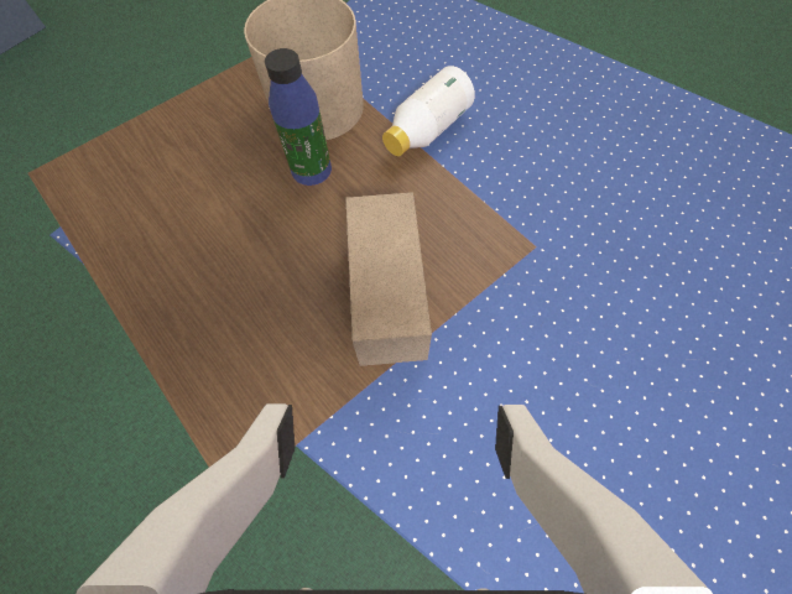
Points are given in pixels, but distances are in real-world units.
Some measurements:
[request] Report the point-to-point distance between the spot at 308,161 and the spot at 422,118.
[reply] Around 131 mm.
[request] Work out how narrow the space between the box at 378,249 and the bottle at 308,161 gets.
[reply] Around 84 mm.
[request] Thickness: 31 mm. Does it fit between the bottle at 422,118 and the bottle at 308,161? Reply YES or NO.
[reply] YES.
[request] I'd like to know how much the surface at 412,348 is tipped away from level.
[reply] Around 90 deg.
